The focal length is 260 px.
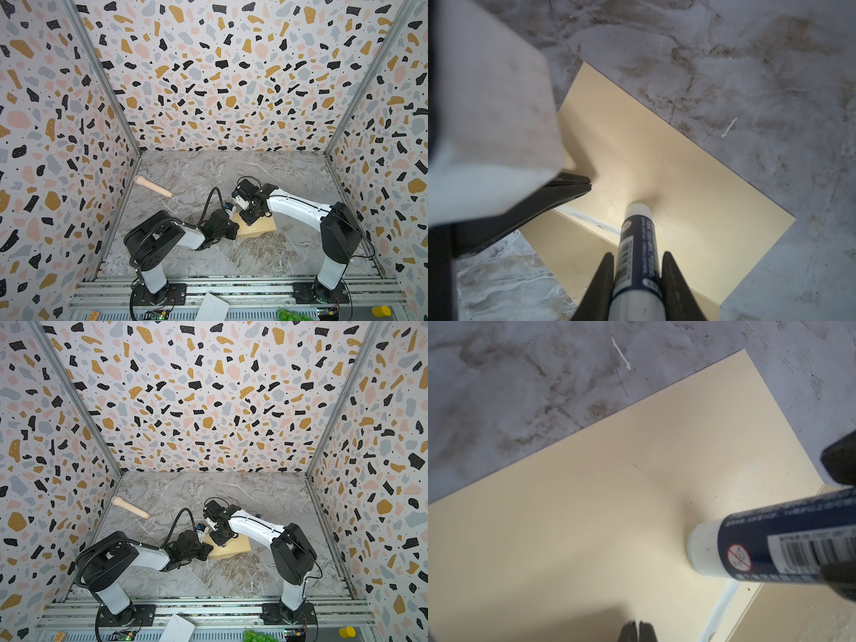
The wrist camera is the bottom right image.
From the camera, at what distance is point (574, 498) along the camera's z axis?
10.2 cm

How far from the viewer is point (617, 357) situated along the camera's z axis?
5.30 inches

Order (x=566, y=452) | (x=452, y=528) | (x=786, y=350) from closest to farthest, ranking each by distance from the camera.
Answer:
(x=452, y=528) < (x=566, y=452) < (x=786, y=350)

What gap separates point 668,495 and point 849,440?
0.237 ft

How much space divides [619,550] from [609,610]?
0.021 metres

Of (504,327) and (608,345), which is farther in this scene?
(608,345)

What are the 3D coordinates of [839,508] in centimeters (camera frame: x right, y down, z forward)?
(4.9, 0.6, 6.5)

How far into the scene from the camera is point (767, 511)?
0.087 m

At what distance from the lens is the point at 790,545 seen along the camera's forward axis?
0.075 m

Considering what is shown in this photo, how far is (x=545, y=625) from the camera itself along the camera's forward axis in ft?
0.279

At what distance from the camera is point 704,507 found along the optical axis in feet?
0.433

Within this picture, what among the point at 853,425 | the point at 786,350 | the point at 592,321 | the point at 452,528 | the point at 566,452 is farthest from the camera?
the point at 853,425

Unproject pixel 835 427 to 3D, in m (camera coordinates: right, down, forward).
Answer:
(0.170, -0.044, 0.234)

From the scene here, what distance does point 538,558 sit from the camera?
0.295 ft

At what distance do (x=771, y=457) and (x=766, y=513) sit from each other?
0.099 m

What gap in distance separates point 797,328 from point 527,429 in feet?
0.886

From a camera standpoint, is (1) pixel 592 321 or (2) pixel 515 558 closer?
(2) pixel 515 558

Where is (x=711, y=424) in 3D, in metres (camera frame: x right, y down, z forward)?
(0.041, -0.030, 0.154)

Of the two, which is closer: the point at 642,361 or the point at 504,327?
the point at 504,327

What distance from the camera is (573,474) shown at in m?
0.105

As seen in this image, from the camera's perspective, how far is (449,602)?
0.075 m

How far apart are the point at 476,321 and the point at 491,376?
2.3cm

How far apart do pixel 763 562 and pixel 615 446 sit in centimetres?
7.3
